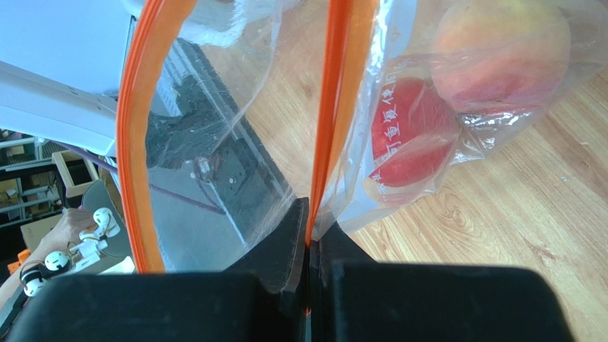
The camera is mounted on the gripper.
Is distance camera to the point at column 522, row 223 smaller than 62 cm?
yes

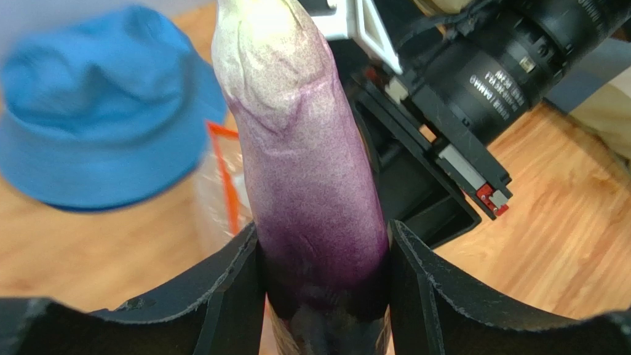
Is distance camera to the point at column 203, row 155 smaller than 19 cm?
no

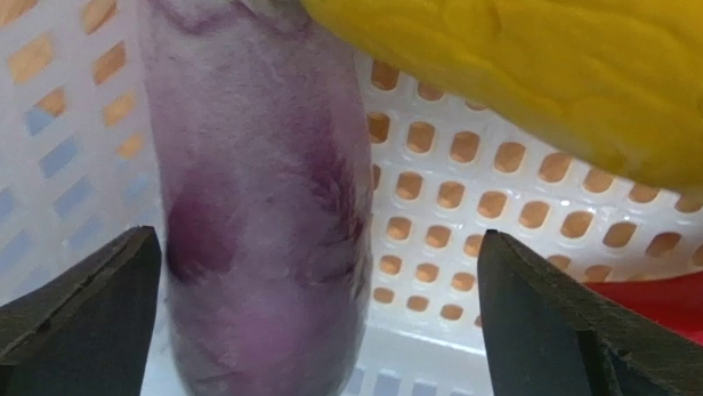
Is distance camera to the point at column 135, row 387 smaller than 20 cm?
yes

